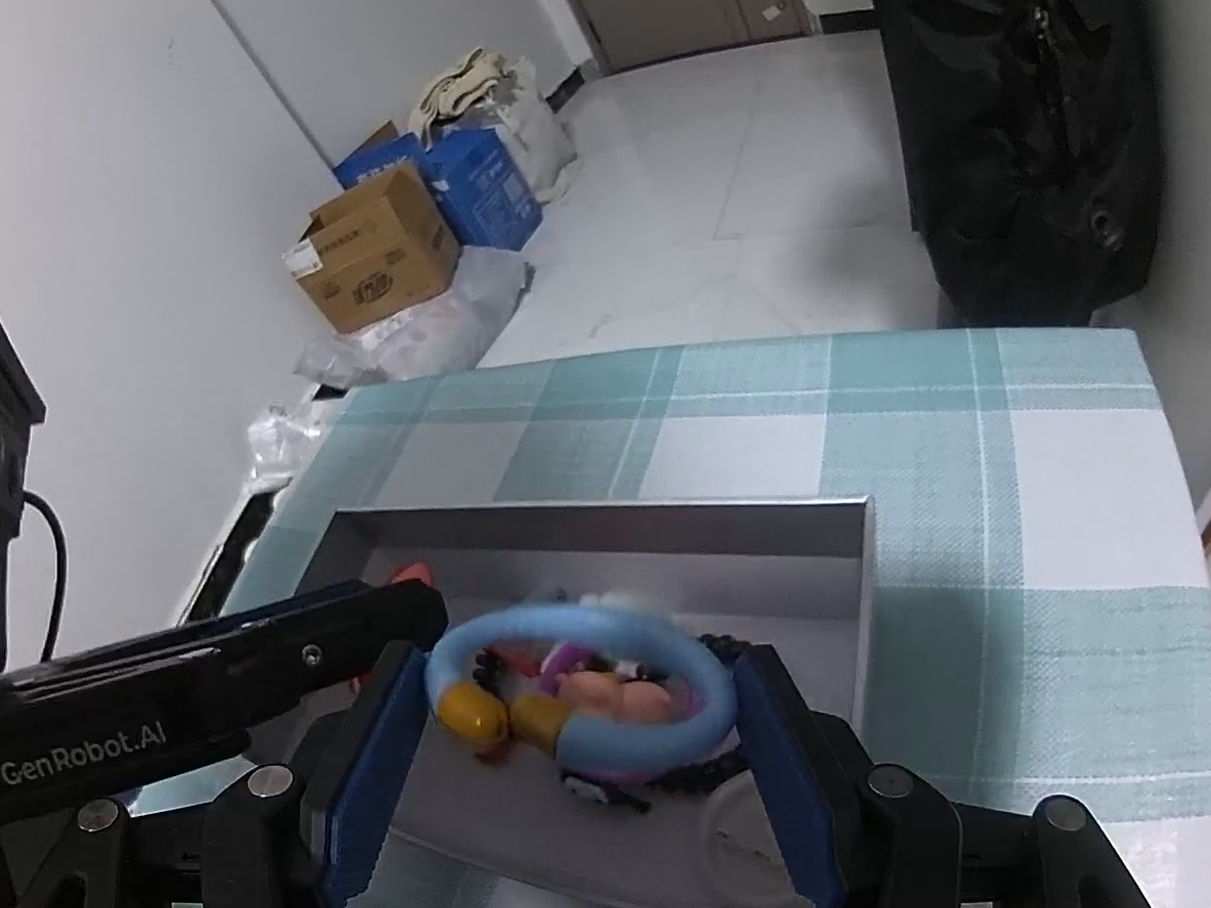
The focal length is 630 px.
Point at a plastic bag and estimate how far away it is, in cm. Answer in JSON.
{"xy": [446, 332], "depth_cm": 106.5}
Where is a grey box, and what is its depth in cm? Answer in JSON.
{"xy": [770, 573], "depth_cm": 17.0}
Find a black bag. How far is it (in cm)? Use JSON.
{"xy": [1008, 231], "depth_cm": 29.2}
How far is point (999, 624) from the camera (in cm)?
15.6
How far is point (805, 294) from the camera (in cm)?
91.8
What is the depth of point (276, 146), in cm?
104.8
